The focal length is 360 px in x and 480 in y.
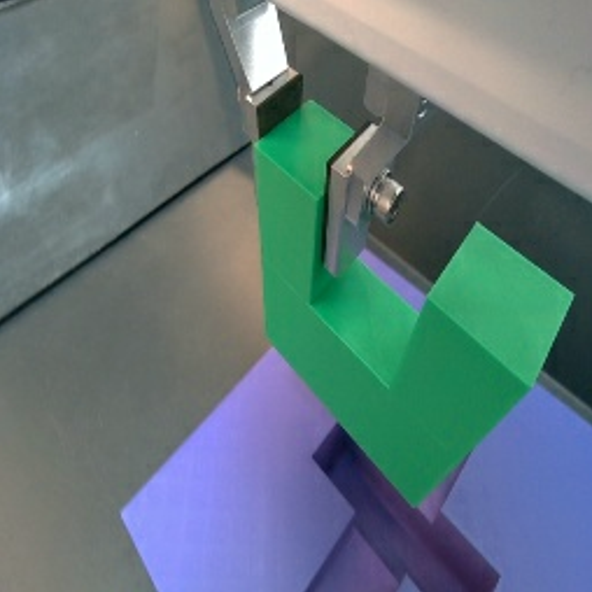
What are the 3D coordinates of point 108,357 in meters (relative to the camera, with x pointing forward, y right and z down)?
(0.329, -0.172, 0.043)

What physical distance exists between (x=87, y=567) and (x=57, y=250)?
24.4cm

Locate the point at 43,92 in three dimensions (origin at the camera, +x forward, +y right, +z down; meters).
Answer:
(0.379, -0.269, -0.163)

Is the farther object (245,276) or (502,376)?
(245,276)

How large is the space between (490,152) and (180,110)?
13.70 inches

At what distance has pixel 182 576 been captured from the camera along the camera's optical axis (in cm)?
19.3

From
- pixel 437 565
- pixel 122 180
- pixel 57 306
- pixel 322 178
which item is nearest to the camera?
pixel 322 178

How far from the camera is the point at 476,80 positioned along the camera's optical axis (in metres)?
0.065

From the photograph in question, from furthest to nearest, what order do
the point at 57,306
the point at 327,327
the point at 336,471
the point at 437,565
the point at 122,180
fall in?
the point at 122,180 > the point at 57,306 > the point at 336,471 > the point at 437,565 > the point at 327,327

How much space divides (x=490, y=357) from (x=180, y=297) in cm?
31.4

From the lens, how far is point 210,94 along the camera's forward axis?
1.526 ft

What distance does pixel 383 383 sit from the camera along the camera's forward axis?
0.144 m

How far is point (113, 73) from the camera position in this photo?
1.352ft

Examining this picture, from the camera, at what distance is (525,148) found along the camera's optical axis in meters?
0.064

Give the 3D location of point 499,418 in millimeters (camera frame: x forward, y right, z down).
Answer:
(106, 59, 27)

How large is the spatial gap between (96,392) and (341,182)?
28.8 centimetres

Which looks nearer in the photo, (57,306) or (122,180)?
(57,306)

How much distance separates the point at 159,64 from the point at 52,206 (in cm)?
17.9

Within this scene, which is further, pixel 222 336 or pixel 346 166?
pixel 222 336

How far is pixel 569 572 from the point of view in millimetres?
189

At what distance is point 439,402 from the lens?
0.401ft

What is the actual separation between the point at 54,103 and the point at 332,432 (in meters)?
0.388

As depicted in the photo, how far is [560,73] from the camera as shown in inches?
2.19
